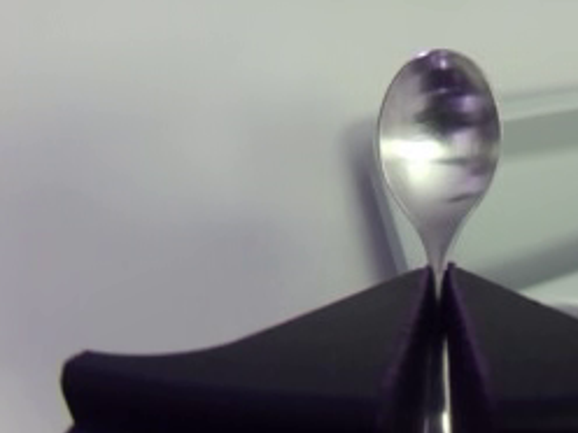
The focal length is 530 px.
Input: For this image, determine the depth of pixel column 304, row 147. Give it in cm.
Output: About 24.2 cm.
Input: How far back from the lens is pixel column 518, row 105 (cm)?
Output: About 21.5 cm.
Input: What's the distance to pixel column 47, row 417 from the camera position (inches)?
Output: About 7.5 in.
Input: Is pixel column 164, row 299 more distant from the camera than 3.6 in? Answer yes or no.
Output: Yes.
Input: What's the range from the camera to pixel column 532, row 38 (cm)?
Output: About 28.4 cm.
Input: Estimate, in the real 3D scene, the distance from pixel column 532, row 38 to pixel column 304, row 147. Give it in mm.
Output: About 164 mm.
